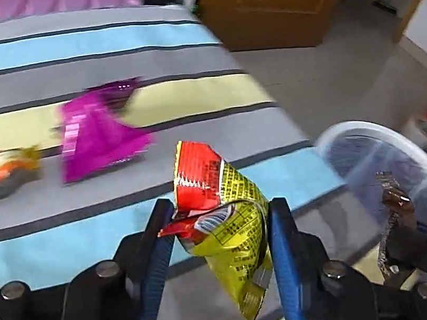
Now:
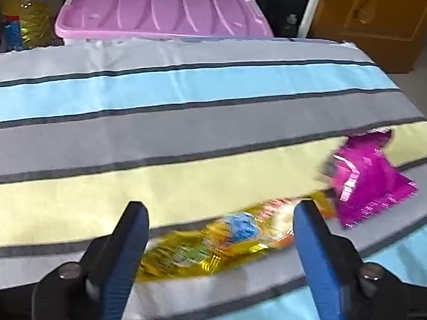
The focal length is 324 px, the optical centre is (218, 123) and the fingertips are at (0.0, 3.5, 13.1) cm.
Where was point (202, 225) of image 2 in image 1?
out of view
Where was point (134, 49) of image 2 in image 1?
out of view
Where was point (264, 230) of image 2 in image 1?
out of view
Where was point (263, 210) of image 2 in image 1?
out of view
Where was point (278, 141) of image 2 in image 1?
[31, 102]
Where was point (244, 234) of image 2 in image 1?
out of view
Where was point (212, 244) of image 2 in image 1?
out of view
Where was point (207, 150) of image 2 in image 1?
out of view
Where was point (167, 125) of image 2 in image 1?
out of view
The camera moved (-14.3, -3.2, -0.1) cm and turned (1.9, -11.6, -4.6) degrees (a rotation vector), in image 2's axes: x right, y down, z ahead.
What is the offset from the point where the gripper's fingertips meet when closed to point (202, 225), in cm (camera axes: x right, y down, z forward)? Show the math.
Match in image 1: out of view, so can't triangulate
Depth ~ 18.3 cm
Right of the camera ~ -1.0 cm
Down from the camera ~ 6.0 cm
Offset = (right, down, depth) - fingertips = (-1.0, 6.0, 18.3) - (0.0, 3.5, 13.1) = (-1.0, 2.5, 5.2) cm
Would closing now pinch that exact spot? no
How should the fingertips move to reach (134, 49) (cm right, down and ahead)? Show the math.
Match in image 1: out of view, so can't triangulate
Depth ~ 29.3 cm
Right of the camera ~ -7.9 cm
Down from the camera ~ -7.0 cm
Offset = (right, down, depth) - fingertips = (-7.9, -7.0, 29.3) - (0.0, 3.5, 13.1) = (-7.9, -10.5, 16.2) cm
Would closing now pinch that exact spot? no
